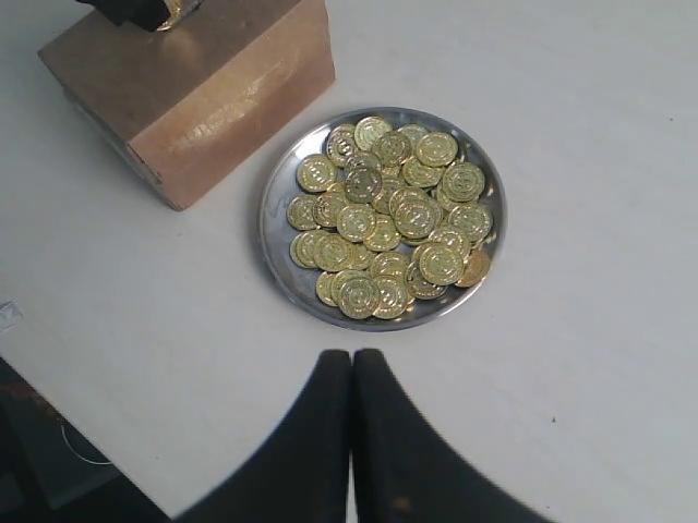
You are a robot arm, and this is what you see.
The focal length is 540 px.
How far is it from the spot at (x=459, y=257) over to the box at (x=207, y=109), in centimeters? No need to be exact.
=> Around 23cm
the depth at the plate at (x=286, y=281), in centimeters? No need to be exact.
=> Around 43cm
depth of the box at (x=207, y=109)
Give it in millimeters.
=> Around 416mm
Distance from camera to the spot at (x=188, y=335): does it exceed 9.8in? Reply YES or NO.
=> YES
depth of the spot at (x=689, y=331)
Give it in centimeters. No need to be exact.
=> Around 38cm
